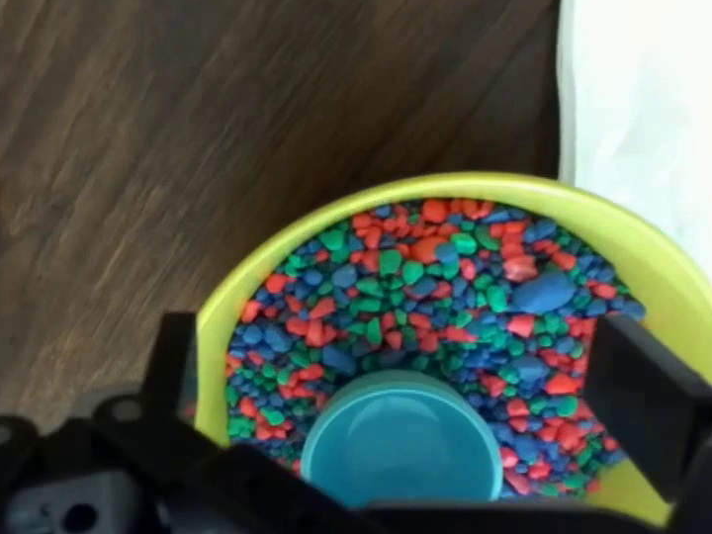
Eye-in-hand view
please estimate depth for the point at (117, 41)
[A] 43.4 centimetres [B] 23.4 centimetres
[B] 23.4 centimetres
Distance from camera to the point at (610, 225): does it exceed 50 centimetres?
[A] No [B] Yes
[A] No
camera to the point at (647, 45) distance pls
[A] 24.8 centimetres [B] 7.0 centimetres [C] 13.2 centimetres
[A] 24.8 centimetres
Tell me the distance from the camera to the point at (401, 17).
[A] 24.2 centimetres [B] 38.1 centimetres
[A] 24.2 centimetres
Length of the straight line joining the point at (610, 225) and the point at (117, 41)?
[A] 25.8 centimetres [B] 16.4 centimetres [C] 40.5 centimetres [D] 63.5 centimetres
[B] 16.4 centimetres
